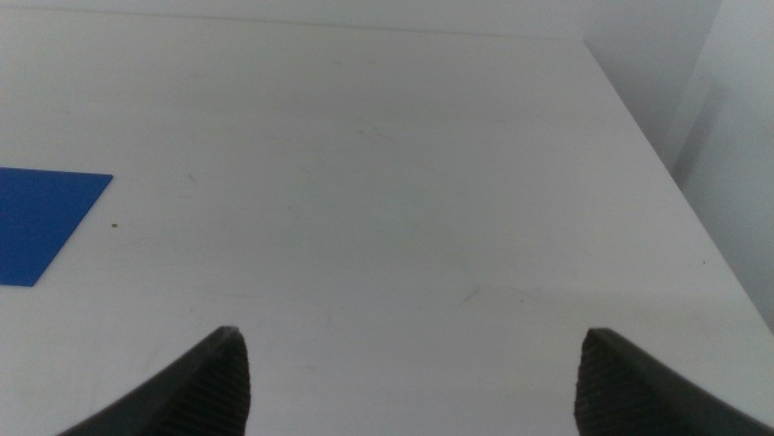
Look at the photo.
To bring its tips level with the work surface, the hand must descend 13 centimetres.
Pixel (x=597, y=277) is 0 centimetres above the work surface.
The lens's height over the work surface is 23 centimetres.
